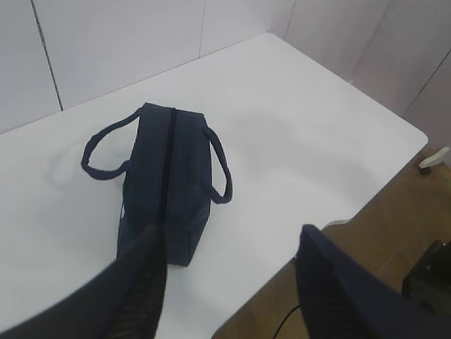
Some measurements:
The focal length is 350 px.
Question: Please find the distance between the lunch bag at pixel <170, 177> and the gripper's fingertips. Answer in centimeters. Number only.
Answer: 37.7

